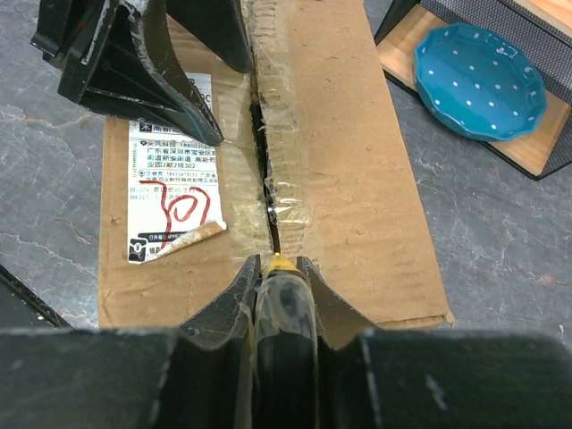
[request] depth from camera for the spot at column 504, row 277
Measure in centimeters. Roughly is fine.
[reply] It's 42 centimeters away.
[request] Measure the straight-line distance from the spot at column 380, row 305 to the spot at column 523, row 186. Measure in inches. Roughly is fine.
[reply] ~16 inches
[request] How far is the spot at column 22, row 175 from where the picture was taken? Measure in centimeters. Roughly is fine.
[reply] The depth is 37 centimeters.
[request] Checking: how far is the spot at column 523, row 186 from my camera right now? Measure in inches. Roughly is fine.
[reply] Somewhere near 19 inches.
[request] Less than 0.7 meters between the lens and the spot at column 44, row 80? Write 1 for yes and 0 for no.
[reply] 1
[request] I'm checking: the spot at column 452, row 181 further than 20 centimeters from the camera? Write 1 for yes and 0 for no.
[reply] 1
